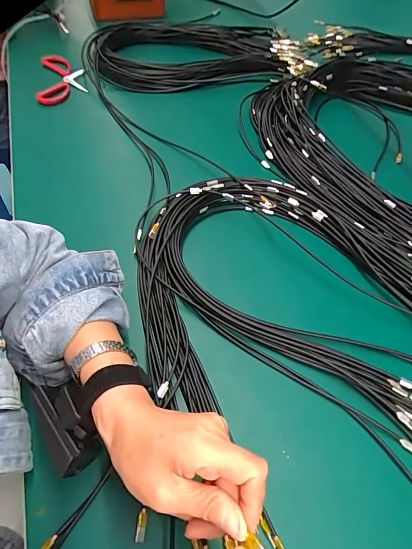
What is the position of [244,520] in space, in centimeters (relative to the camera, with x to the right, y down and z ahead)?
(2.2, 14.0, 20.2)

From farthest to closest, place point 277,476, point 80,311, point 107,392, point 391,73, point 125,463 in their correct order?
point 391,73 → point 277,476 → point 80,311 → point 107,392 → point 125,463

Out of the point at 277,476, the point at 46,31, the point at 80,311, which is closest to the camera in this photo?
the point at 80,311

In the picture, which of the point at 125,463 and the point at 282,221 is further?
the point at 282,221

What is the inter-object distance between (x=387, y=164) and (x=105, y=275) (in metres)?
0.531

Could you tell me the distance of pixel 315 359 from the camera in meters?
0.401

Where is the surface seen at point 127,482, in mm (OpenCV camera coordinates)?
(-51, 135, 229)

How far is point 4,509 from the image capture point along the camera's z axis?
14.57 inches

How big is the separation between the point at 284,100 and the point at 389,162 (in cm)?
22.1

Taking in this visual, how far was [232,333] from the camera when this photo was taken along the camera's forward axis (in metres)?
0.416

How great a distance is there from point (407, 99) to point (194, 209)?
1.845 ft

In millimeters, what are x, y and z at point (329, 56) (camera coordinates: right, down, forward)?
(297, -524, 853)

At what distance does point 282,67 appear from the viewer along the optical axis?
2.494 feet

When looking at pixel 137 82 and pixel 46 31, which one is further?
pixel 46 31

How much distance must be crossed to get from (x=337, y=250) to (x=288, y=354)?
6.97 inches

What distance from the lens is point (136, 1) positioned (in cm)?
90.9

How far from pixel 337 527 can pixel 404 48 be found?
104.9 centimetres

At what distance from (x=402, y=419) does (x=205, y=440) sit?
252 mm

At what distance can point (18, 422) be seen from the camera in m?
0.300

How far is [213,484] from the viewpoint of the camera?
220 mm

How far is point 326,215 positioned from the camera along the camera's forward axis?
506 mm

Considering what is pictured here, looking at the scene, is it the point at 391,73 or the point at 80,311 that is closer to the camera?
the point at 80,311

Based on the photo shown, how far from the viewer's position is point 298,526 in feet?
1.107
